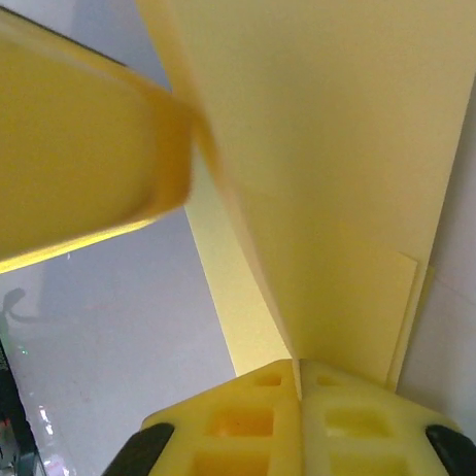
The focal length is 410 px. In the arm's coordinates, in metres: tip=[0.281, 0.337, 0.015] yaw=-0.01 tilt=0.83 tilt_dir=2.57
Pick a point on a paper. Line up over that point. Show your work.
Paper: pixel (359, 142)
Where the gripper would land: (313, 373)
Error right in the picture ≈ 0.015 m
Error up in the picture ≈ 0.053 m
Picture right, in the arm's axes = (cos(yaw), sin(yaw)) = (cos(-0.01), sin(-0.01)) = (1.000, -0.010)
Picture up, in the arm's axes = (-sin(yaw), cos(yaw)) = (0.010, 1.000)
Move = error right × picture right + error up × picture up = 0.015 × (1.000, -0.010) + 0.053 × (0.010, 1.000) = (0.016, 0.053) m
Goal = tip + move = (0.281, 0.337) + (0.016, 0.053) = (0.297, 0.390) m
Distance to move = √(0.016² + 0.053²) = 0.055 m
Lined up already (within 0.02 m)? 0.055 ≥ 0.02, so no
